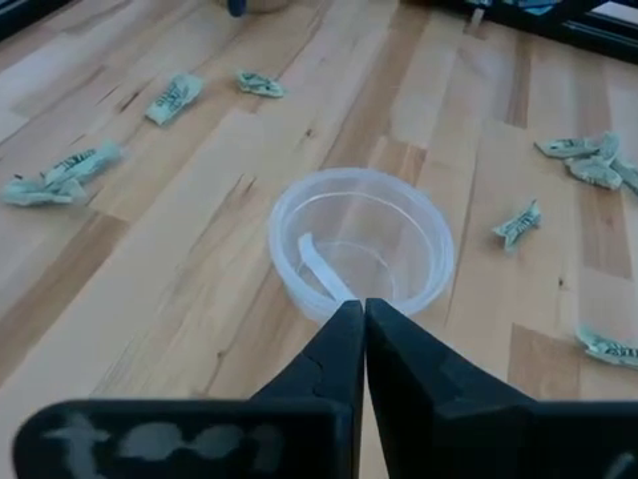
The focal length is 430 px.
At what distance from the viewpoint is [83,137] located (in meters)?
0.342

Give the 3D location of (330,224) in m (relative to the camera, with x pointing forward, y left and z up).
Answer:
(0.300, -0.008, 0.011)

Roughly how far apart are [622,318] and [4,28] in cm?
57.9

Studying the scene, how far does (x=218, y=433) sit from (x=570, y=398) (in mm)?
288

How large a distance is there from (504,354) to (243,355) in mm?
164

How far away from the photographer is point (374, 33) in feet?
1.646

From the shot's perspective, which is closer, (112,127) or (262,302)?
(262,302)

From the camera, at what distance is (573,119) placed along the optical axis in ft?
1.463

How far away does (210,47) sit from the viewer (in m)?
0.442

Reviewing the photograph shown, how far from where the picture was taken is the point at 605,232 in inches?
13.71

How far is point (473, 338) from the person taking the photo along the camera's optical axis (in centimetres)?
27.5

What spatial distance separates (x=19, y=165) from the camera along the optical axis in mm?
317

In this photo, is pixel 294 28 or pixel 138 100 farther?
pixel 294 28

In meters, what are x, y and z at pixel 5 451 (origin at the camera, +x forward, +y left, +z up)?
(0.208, 0.151, -0.103)

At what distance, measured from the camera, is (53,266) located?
271 mm

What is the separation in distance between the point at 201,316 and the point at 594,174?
0.359 metres

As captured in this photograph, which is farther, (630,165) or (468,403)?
(630,165)

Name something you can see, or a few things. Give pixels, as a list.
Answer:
- clear cup (362, 257)
